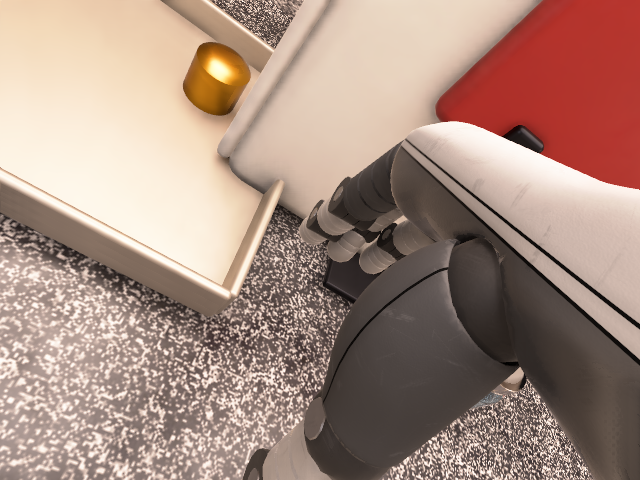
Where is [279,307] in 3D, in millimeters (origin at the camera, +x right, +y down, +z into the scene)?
(-47, 79, 491)

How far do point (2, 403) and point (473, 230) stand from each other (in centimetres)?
36.9

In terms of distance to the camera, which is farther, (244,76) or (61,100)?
(244,76)

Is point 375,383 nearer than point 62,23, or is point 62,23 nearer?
point 375,383

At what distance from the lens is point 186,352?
408 millimetres

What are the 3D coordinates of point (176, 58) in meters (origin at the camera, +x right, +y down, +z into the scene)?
(-0.194, -0.246, 0.571)

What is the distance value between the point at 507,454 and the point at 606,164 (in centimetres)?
41.7

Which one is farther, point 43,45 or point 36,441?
point 43,45

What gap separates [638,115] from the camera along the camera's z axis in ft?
1.124

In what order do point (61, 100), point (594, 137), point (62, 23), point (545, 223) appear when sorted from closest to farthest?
point (545, 223), point (594, 137), point (61, 100), point (62, 23)

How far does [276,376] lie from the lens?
1.470ft

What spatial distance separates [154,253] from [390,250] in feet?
0.717

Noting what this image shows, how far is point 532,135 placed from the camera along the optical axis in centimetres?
37.0

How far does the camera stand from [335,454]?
124 mm

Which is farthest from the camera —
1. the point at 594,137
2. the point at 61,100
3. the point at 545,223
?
the point at 61,100

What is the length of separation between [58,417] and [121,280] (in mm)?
126

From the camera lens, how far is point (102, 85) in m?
0.484

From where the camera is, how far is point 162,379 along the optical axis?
0.385 meters

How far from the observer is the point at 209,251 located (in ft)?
1.504

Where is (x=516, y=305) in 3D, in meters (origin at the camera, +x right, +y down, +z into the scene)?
(0.041, 0.014, 0.087)

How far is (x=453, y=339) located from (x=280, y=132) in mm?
393

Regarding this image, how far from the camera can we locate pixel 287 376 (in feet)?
1.493

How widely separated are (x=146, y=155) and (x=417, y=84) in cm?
30.0
